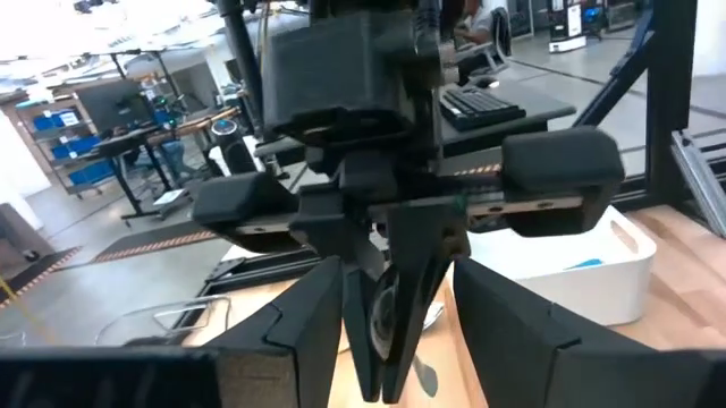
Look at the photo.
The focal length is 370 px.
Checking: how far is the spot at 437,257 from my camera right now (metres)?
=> Somewhere near 0.155 metres.
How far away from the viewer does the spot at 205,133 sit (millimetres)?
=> It's about 4600 millimetres away.
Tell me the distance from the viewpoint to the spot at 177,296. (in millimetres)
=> About 2521 millimetres from the camera.
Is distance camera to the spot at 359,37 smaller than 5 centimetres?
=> no
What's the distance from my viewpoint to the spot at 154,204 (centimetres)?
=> Estimated at 427.0 centimetres.
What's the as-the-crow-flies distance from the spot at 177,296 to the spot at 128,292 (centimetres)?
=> It comes to 54.4 centimetres.
